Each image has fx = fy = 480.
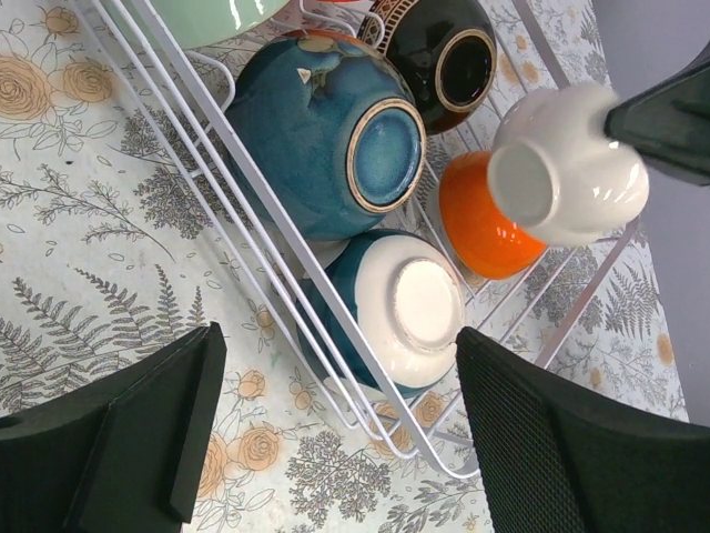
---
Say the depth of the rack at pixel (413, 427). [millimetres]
roughly 227 mm
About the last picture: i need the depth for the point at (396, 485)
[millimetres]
roughly 350 mm
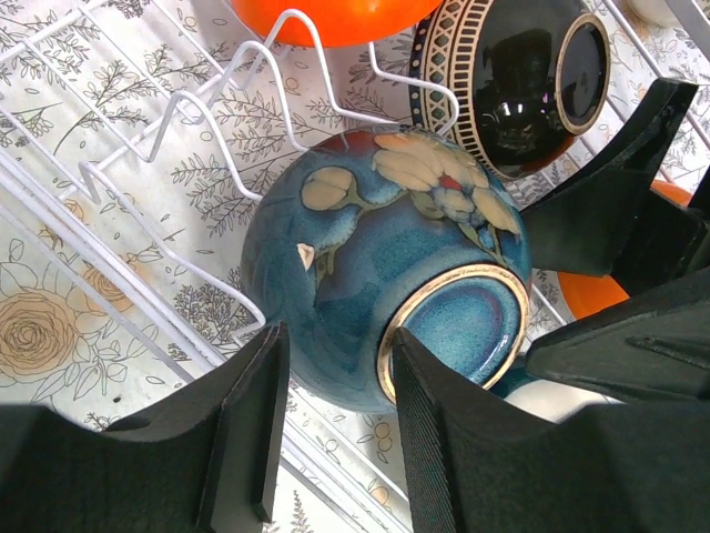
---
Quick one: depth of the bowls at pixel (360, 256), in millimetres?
roughly 150 mm
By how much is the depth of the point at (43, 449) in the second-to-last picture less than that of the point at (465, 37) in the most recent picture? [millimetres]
151 mm
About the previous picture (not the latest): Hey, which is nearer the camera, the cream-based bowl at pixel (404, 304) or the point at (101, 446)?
the point at (101, 446)
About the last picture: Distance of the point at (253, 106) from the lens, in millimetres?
roughly 272 mm
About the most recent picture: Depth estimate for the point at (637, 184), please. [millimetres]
roughly 233 mm
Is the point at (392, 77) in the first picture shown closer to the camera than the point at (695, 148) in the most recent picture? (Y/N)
Y
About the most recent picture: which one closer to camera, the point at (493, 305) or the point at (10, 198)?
the point at (493, 305)
